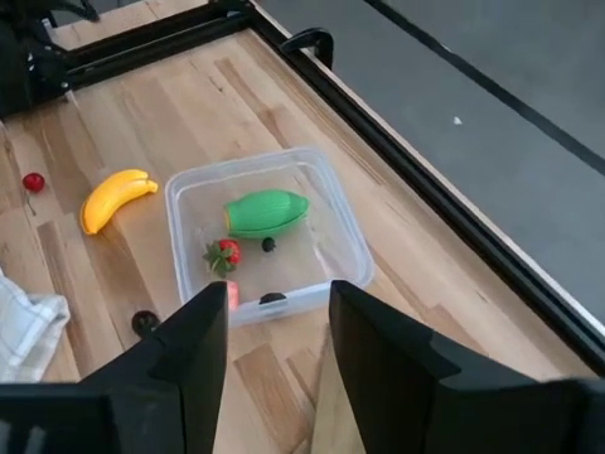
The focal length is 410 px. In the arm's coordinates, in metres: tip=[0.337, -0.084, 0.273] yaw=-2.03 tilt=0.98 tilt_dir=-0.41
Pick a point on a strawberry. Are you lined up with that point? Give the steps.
Strawberry: pixel (222, 254)
Spot straight below the gripper: (282, 447)
Gap right in the picture ≈ -0.051 m
Gap up in the picture ≈ 0.167 m
Picture right, in the arm's axes = (cos(yaw), sin(yaw)) = (cos(-2.03), sin(-2.03)) = (-0.443, -0.896)
Picture up, in the arm's axes = (-sin(yaw), cos(yaw)) = (0.896, -0.443)
Move = gap right × picture right + gap up × picture up = -0.051 × (-0.443, -0.896) + 0.167 × (0.896, -0.443) = (0.172, -0.028) m
Target = tip + move = (0.337, -0.084) + (0.172, -0.028) = (0.509, -0.112) m
Distance to move = √(0.172² + (-0.028)²) = 0.174 m
Lined up (within 0.02 m)? 0.174 ≥ 0.02, so no
